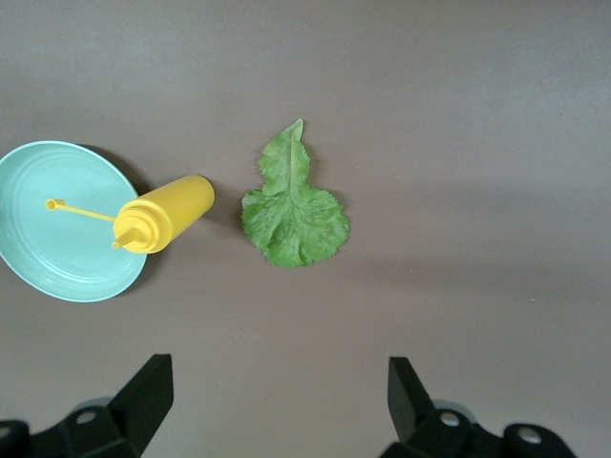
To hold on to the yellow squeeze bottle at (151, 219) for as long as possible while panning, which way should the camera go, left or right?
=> left
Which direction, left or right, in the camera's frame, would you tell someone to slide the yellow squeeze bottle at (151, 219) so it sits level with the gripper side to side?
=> right
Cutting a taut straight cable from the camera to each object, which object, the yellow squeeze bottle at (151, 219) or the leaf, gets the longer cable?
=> the leaf
